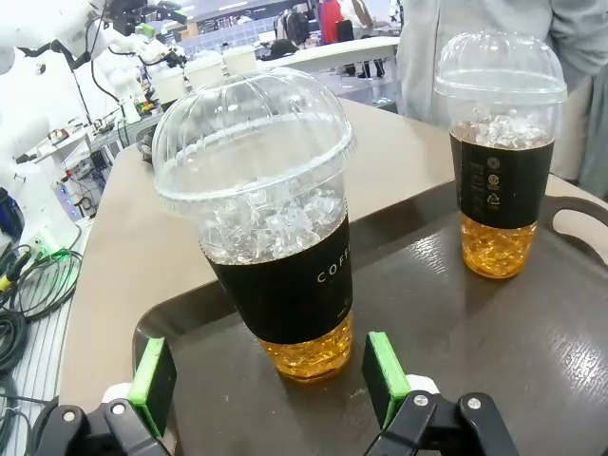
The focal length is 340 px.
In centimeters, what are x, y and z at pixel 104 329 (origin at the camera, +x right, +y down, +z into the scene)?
(-19.8, 9.2, 29.3)

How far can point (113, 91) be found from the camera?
201.9 cm

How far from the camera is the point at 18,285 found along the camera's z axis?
0.645 metres

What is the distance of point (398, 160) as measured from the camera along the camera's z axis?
1.485ft

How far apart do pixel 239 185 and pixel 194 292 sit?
17.7 cm

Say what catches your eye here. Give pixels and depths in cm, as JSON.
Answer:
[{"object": "dark brown plastic tray", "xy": [494, 332], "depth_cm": 20.4}]

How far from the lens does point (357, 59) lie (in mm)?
2003

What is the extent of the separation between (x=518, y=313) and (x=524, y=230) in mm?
60

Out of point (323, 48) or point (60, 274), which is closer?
point (60, 274)

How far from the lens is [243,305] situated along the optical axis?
6.38 inches

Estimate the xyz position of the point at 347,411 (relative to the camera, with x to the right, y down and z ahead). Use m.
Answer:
(0.026, 0.105, 0.187)

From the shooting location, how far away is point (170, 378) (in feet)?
0.371

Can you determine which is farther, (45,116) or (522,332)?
(45,116)

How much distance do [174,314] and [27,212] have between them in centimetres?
74.0

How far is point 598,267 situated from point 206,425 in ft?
1.084

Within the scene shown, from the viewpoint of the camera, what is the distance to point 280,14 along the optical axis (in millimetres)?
5884

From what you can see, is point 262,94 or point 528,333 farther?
point 528,333

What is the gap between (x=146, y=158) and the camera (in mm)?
680
